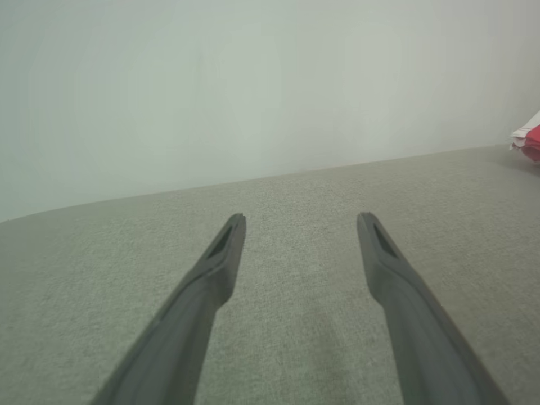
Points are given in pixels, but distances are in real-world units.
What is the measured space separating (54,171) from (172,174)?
179mm

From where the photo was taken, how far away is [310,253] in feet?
0.684

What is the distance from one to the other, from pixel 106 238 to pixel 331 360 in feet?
0.745

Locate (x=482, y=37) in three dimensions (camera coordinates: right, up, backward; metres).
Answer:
(0.401, 0.315, -0.476)

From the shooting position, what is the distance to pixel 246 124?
483mm

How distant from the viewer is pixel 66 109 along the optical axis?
16.95 inches

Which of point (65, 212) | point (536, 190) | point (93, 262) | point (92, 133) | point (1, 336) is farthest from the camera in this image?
point (92, 133)

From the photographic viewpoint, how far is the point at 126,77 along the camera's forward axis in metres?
0.426

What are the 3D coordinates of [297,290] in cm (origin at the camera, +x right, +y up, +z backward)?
(1.8, -5.9, -17.9)

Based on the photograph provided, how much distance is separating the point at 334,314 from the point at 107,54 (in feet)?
1.512

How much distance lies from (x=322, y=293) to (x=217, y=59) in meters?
0.397

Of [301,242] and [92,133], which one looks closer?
[301,242]

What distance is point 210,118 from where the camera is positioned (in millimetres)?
470

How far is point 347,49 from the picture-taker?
45.4 centimetres

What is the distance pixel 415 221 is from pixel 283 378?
0.173 metres

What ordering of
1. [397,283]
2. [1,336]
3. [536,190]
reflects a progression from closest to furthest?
1. [397,283]
2. [1,336]
3. [536,190]

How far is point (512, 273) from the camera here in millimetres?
170

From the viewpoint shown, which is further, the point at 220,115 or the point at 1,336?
the point at 220,115

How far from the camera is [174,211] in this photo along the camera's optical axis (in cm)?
29.5

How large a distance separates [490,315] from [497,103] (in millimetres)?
605

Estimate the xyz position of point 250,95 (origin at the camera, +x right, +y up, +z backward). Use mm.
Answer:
(-32, 177, -463)

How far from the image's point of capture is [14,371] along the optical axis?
155 mm

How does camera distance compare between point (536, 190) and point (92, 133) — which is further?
point (92, 133)
